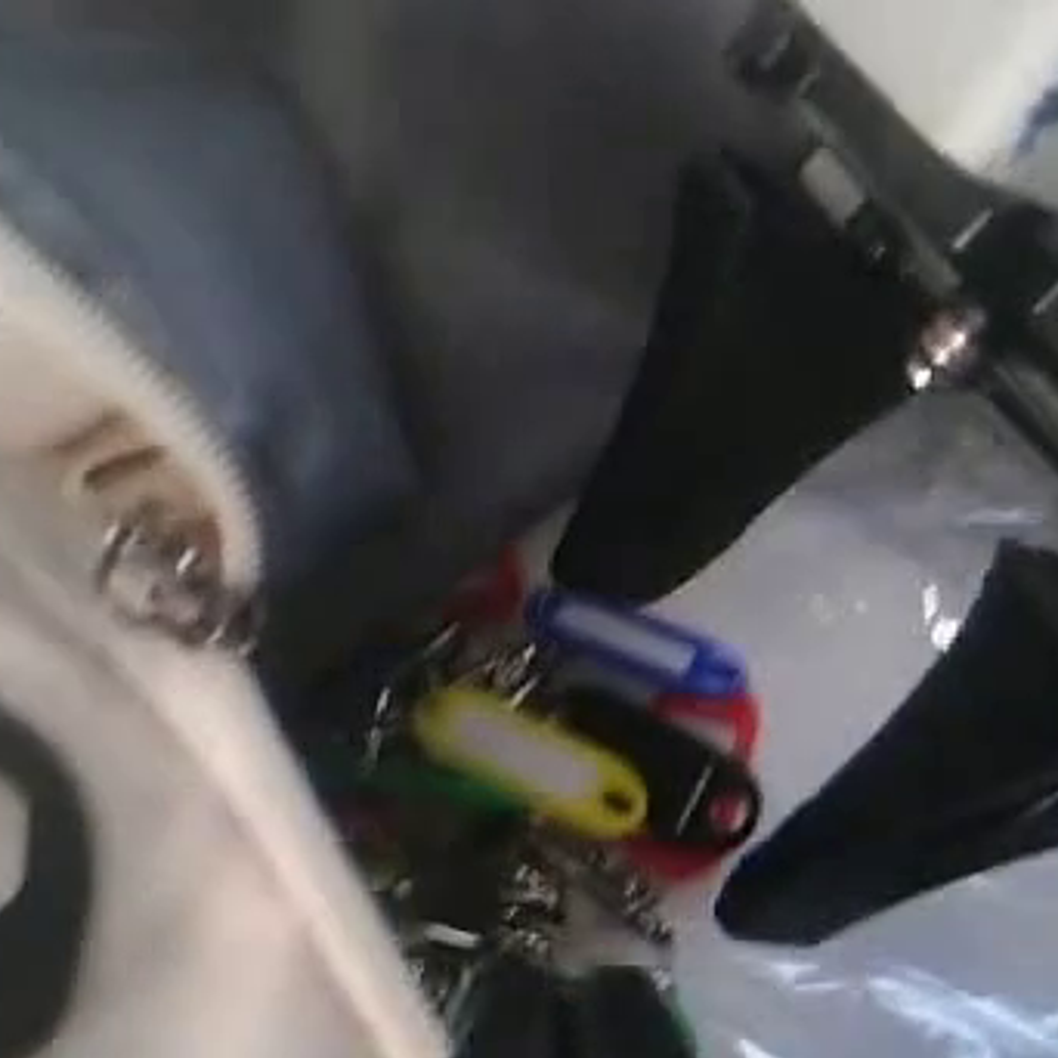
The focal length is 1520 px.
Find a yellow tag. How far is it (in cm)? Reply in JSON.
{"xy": [468, 728], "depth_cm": 28.3}
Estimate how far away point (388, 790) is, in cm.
27.9
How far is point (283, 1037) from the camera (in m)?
0.16
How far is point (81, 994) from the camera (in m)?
0.16
